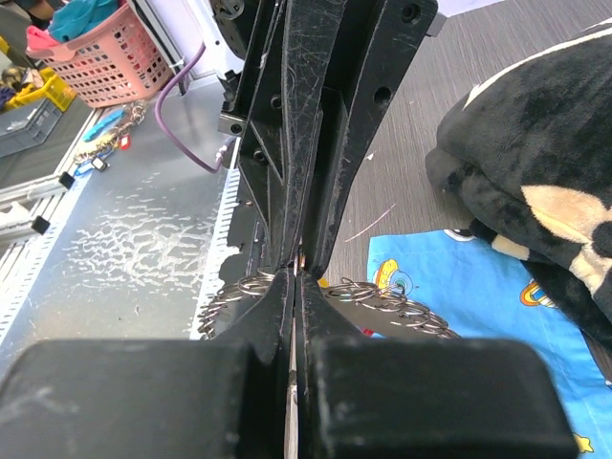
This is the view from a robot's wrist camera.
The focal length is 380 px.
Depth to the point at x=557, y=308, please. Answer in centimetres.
I'd estimate 33.9 cm.
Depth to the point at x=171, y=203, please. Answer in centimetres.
I'd estimate 62.0 cm.
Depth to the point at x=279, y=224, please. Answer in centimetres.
I'd estimate 15.5 cm.
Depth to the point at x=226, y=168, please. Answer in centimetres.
I'd estimate 62.7 cm.
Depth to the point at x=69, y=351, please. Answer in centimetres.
I'd estimate 3.4 cm.
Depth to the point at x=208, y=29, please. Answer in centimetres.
I'd estimate 44.1 cm.
